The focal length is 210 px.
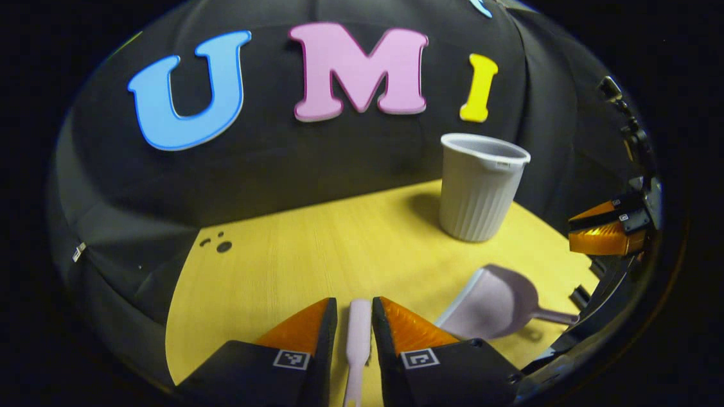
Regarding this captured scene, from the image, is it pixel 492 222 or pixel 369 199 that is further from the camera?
pixel 369 199

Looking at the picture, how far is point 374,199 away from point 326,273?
0.335 metres

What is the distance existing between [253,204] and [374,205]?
36.5cm

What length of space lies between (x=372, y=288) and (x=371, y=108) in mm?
467

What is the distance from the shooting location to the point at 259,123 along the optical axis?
378mm

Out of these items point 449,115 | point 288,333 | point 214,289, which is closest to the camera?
point 288,333

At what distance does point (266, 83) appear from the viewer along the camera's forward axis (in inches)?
12.50

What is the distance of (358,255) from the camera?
0.468 metres

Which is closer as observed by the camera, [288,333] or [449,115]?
[288,333]

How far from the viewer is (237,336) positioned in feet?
0.853

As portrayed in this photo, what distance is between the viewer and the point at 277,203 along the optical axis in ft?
1.782

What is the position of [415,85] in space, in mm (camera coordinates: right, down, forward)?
(142, -342, 430)

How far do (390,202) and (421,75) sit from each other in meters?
0.446

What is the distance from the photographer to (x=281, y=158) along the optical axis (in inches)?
17.98

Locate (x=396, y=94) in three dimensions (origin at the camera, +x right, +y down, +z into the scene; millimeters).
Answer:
(90, -306, 435)

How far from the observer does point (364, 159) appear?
0.547 metres

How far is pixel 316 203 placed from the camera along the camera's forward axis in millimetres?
600

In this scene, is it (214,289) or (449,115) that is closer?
(214,289)

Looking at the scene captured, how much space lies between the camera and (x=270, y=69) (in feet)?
0.976

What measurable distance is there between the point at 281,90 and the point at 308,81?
6.1cm

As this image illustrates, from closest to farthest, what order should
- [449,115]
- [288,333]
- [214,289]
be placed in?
1. [288,333]
2. [214,289]
3. [449,115]

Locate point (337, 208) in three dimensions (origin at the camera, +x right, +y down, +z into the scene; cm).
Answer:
(-7.6, 1.9, 63.3)

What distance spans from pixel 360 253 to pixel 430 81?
21.14 inches
